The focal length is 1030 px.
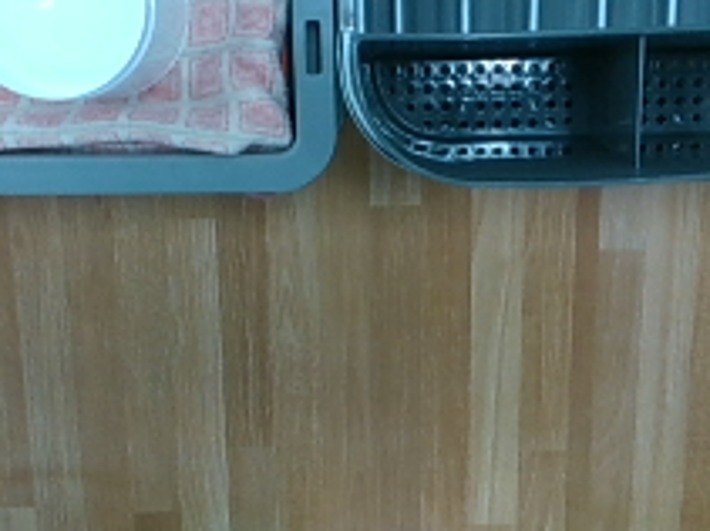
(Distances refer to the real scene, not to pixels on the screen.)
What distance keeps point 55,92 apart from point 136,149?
7.3cm

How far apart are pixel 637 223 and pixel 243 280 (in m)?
0.208

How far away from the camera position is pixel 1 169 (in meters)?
0.413

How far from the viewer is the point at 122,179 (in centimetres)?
41.3

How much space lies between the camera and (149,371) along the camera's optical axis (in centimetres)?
56.0

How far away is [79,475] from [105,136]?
0.244 meters

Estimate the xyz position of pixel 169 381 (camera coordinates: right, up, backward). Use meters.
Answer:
(-0.101, -0.063, -0.561)

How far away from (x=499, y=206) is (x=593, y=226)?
0.050 m

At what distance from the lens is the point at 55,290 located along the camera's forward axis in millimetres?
549

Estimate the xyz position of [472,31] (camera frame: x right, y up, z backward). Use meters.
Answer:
(0.054, 0.107, -0.472)

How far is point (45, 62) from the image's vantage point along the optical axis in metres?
0.345

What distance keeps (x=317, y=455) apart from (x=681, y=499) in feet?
0.670

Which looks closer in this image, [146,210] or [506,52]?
[506,52]

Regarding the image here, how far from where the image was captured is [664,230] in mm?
535

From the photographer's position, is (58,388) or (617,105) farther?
(58,388)

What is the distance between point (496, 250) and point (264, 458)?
6.82 inches

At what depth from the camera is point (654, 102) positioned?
0.475 meters

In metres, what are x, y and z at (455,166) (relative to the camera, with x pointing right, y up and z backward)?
(0.039, 0.039, -0.400)

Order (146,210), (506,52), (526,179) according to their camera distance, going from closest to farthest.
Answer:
(526,179), (506,52), (146,210)

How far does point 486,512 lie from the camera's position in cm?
57.9

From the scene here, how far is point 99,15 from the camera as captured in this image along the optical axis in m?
0.343

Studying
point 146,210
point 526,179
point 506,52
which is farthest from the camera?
point 146,210

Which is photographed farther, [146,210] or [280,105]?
[146,210]
